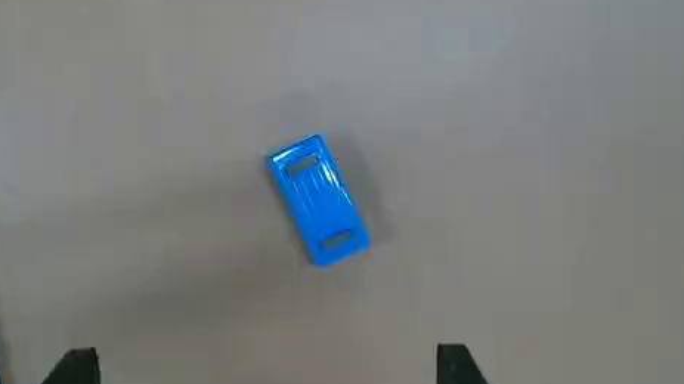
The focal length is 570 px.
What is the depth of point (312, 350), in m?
0.53
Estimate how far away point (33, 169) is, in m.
0.54
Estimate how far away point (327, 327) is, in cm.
53.2
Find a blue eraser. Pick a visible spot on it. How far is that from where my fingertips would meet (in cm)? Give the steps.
Where the fingertips would meet: at (273, 349), depth ~ 15.6 cm
Blue eraser: at (305, 169), depth ~ 48.9 cm
Ahead = object depth - fingertip depth = 48.9 - 15.6 = 33.3 cm
Right of the fingertips ~ 0.9 cm
Down from the fingertips ~ -3.7 cm
Straight-line distance = sqrt(ahead**2 + right**2 + down**2) = sqrt(33.3**2 + 0.9**2 + (-3.7)**2) = 33.5 cm
